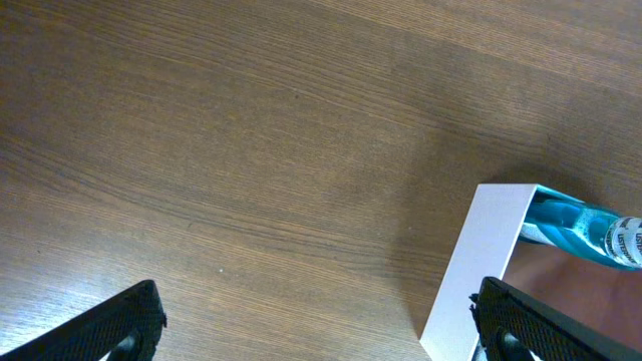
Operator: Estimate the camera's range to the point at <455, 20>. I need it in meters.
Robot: ~0.371 m
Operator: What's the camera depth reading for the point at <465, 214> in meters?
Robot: ~0.366 m
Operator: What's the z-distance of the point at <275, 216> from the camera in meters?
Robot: ~0.357 m
